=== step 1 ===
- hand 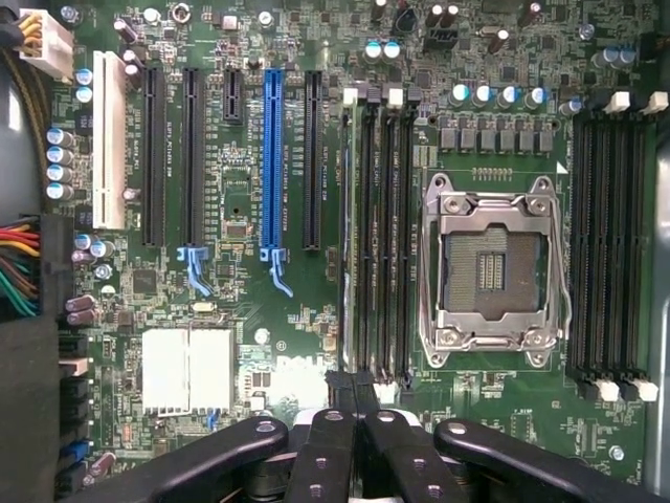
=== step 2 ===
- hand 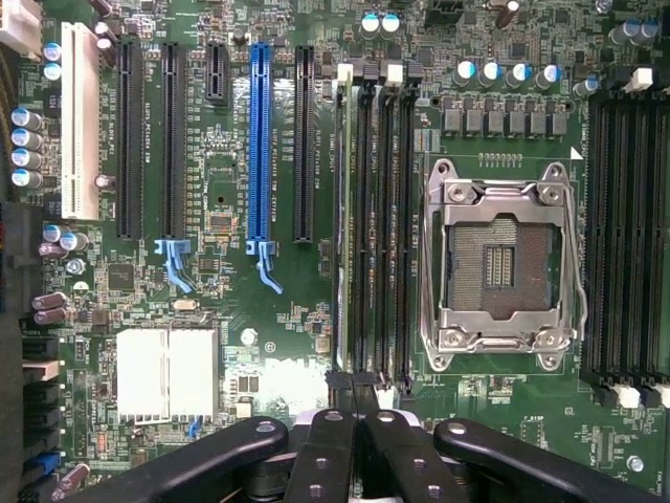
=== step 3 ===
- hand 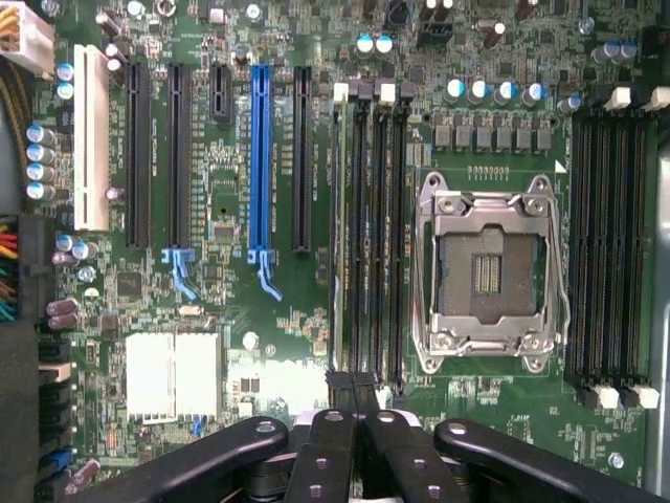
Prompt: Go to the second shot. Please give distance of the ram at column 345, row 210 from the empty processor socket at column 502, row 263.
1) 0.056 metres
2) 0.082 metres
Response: 2

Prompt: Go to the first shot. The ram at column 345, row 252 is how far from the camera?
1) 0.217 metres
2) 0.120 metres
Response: 1

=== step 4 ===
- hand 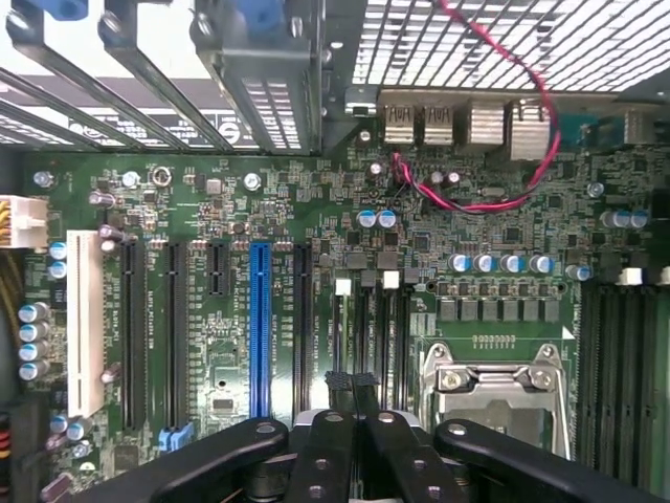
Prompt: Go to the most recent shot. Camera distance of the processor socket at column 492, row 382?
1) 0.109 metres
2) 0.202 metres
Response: 2

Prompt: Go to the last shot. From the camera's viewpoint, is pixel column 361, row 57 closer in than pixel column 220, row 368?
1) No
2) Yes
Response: 2

